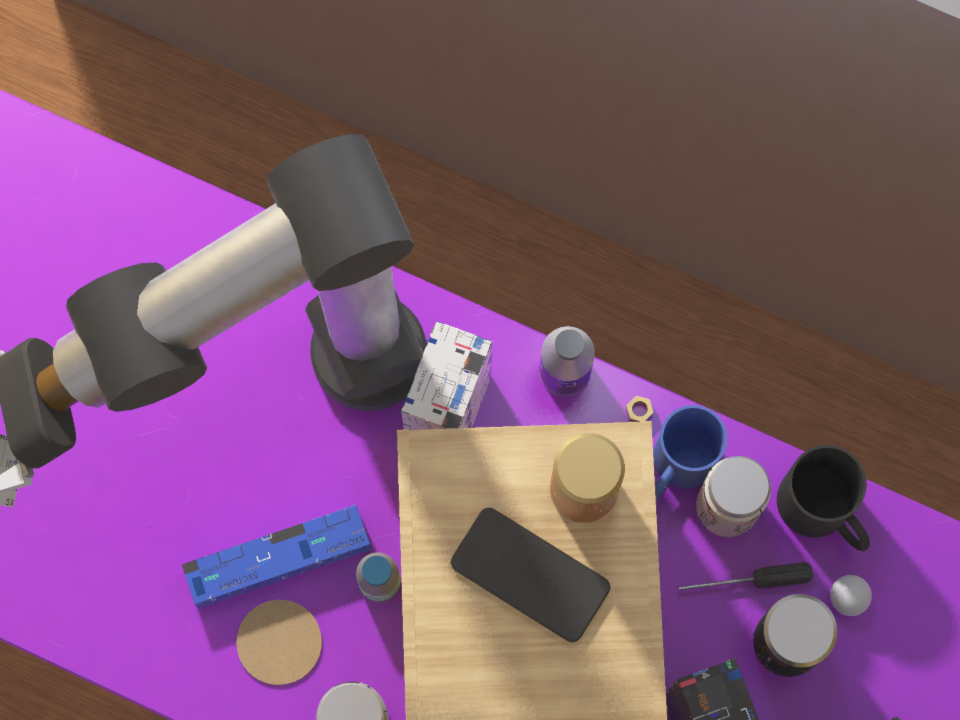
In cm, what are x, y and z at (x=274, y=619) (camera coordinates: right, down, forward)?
(-21.6, 27.2, 267.2)

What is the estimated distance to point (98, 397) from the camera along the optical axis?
89.86 inches

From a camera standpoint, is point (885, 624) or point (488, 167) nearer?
point (885, 624)

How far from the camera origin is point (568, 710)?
7.935 ft

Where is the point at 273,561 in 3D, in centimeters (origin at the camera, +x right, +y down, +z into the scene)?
(-21.5, 21.0, 265.2)

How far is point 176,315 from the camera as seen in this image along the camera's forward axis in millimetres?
2218

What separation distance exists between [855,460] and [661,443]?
199 millimetres

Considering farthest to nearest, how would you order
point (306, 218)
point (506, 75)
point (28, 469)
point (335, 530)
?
point (506, 75), point (335, 530), point (28, 469), point (306, 218)

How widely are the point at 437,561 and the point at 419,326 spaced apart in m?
0.348

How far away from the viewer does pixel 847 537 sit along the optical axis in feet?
8.744

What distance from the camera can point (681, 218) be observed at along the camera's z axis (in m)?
3.327

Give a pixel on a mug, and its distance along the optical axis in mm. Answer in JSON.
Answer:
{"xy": [688, 447], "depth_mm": 2713}

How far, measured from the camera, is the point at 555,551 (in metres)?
2.443

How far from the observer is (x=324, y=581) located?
268.5 centimetres

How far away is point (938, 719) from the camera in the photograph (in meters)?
2.655

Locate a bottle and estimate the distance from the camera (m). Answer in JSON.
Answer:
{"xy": [378, 577], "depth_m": 2.595}

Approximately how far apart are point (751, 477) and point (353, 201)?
63.2cm

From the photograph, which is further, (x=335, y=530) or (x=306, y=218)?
(x=335, y=530)

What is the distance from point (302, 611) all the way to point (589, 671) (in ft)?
1.257
